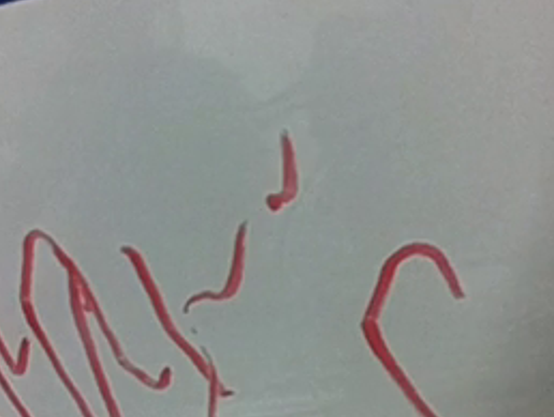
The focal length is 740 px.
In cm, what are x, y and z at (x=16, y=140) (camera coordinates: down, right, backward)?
(-1.4, -4.9, -13.5)

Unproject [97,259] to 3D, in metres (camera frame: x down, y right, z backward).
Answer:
(0.009, -0.035, -0.142)

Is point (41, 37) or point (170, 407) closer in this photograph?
point (41, 37)

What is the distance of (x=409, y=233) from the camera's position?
12.7 cm

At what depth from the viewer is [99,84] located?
0.126 meters

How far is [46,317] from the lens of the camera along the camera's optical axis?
0.499 ft

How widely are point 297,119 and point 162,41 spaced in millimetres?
26

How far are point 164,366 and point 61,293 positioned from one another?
26 mm

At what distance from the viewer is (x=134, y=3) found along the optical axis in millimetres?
118

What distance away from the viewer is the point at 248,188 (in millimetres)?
129

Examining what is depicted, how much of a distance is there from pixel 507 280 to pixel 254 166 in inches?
1.92

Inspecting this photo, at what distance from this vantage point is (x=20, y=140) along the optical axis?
134mm

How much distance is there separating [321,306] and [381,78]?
4.5 centimetres

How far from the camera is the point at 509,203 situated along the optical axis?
120mm

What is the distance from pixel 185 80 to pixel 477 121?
4.8 cm

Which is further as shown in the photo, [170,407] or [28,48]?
[170,407]

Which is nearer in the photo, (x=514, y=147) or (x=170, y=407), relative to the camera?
(x=514, y=147)

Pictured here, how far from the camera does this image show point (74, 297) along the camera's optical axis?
148mm

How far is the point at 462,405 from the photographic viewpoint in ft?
0.459

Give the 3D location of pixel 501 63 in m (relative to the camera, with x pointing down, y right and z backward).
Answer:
(-0.023, 0.034, -0.110)

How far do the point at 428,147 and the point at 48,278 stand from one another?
0.081 metres
